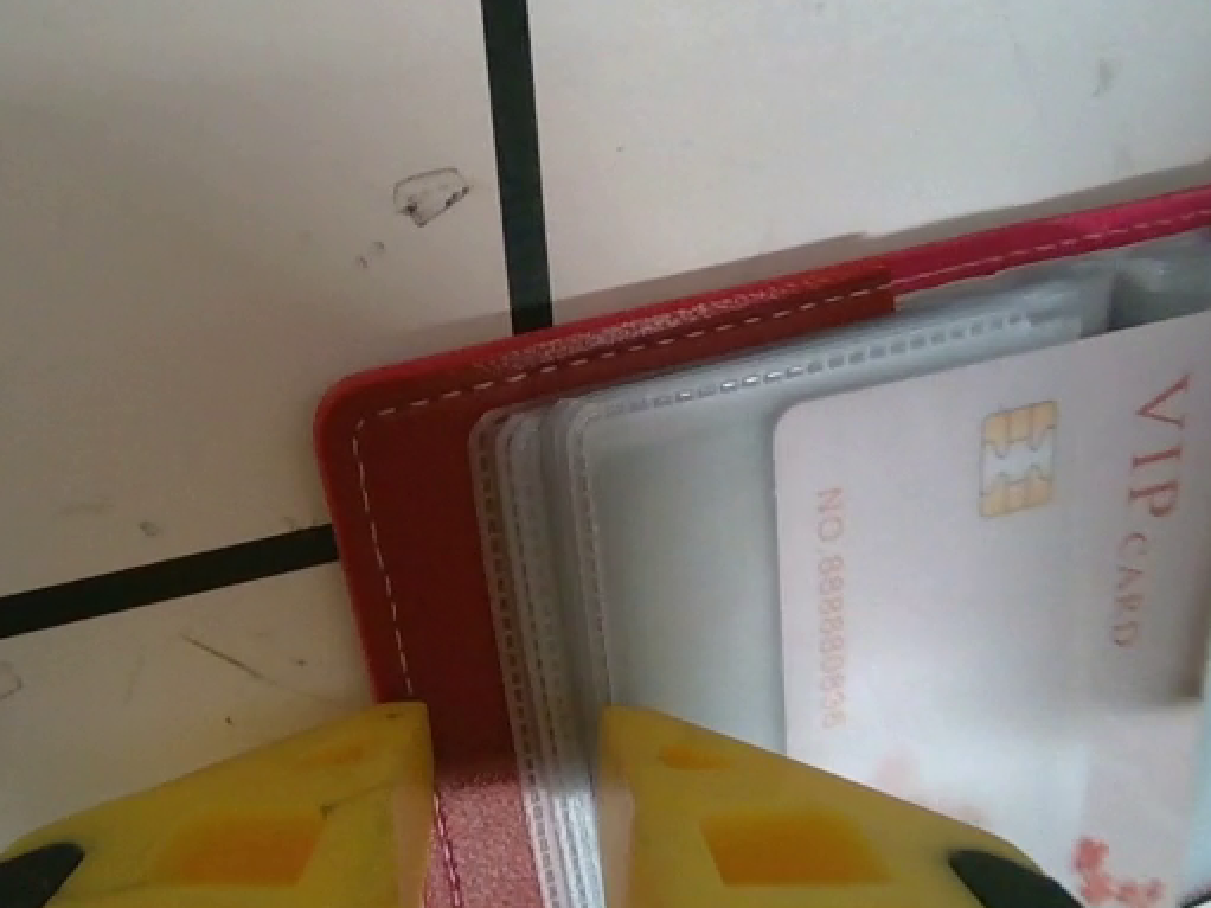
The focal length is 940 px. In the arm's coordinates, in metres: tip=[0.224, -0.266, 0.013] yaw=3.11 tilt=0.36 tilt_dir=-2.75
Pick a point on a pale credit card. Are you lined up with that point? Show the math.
Pale credit card: at (1001, 527)
Going straight down, the gripper lands at: (510, 747)
Offset right in the picture ≈ 0.050 m
Offset up in the picture ≈ 0.021 m
Picture right, in the arm's axes = (cos(yaw), sin(yaw)) = (cos(3.11), sin(3.11)) = (-1.000, 0.032)
Picture up, in the arm's axes = (-sin(yaw), cos(yaw)) = (-0.032, -1.000)
Move = offset right × picture right + offset up × picture up = 0.050 × (-1.000, 0.032) + 0.021 × (-0.032, -1.000) = (-0.051, -0.019) m
Goal = tip + move = (0.224, -0.266) + (-0.051, -0.019) = (0.173, -0.285) m
Distance to move = √((-0.051)² + (-0.019)²) = 0.054 m
Lined up (within 0.02 m)? 0.054 ≥ 0.02, so no
